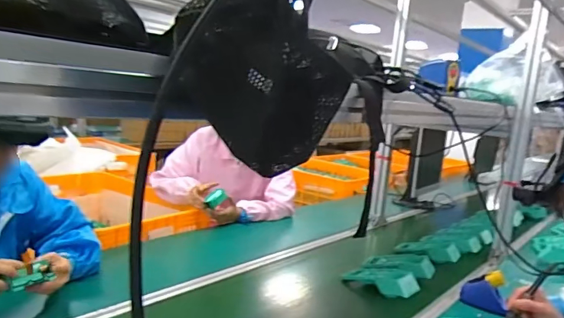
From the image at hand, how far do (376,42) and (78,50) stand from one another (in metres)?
1.319

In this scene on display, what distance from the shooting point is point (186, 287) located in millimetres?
1082

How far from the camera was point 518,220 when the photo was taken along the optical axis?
6.109ft

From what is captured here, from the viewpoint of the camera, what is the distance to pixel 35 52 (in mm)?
345

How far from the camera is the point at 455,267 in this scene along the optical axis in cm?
132.6

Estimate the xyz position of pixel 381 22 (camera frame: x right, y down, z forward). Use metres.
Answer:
(0.342, -0.465, 1.536)

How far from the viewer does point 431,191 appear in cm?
212.8

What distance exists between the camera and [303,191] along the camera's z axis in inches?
93.64

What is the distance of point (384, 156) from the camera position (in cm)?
162.0

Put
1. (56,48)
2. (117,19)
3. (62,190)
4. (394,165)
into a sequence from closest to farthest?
(56,48) < (117,19) < (62,190) < (394,165)

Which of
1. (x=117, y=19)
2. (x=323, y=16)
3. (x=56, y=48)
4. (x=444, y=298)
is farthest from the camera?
(x=323, y=16)

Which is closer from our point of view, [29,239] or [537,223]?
[29,239]

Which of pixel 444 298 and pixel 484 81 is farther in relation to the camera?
pixel 484 81

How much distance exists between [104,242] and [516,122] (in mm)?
1223

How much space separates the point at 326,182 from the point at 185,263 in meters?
1.023

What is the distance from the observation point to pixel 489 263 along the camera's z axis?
54.42 inches

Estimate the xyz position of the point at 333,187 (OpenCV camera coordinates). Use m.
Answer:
(0.264, 0.142, 2.258)

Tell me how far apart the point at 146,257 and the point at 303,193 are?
3.895 ft

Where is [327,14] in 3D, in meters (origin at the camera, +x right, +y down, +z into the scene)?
(0.147, -0.461, 1.448)

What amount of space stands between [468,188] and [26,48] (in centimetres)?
277.0

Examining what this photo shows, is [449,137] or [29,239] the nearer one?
[29,239]

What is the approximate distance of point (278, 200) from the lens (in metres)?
1.635

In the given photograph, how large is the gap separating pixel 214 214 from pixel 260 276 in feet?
3.930
